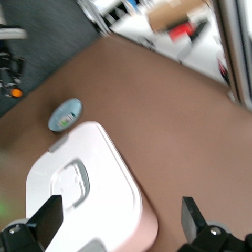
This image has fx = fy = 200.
Taken left-right from the claw, the box at (x=89, y=194) is located 0.08 m left.
Measured along the approach axis, the fingertips are short of the box at (x=89, y=194) by 0.21 m.
